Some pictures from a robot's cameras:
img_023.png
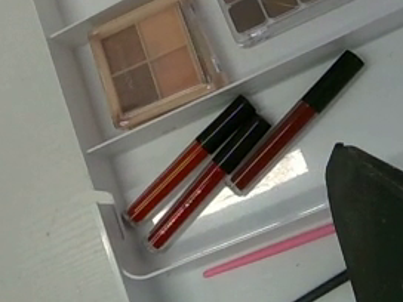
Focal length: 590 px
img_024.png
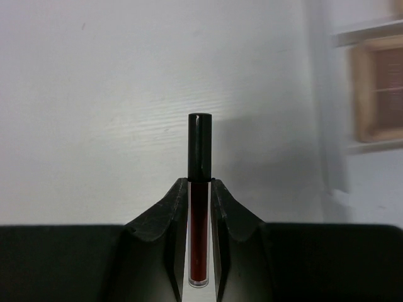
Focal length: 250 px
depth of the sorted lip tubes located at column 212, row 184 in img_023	13.7 inches
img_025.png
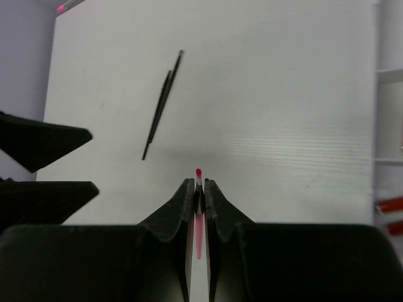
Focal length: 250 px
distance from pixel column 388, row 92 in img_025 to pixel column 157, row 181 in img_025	12.7 inches
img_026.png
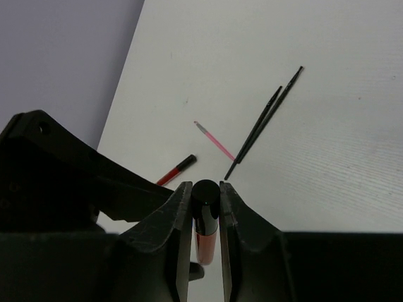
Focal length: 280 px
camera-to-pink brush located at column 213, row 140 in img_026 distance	18.1 inches
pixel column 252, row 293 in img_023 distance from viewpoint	13.7 inches
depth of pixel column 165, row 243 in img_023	14.0 inches
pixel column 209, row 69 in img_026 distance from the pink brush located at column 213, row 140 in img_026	5.4 inches
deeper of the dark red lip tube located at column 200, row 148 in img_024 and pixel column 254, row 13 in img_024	pixel column 254, row 13 in img_024
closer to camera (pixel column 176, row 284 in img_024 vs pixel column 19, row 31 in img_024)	pixel column 176, row 284 in img_024
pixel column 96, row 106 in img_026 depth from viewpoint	29.1 inches
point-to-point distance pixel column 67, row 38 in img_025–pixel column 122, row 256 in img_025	30.5 inches
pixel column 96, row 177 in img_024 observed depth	9.1 inches
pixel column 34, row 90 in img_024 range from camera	9.1 inches
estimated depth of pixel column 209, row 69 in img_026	19.9 inches
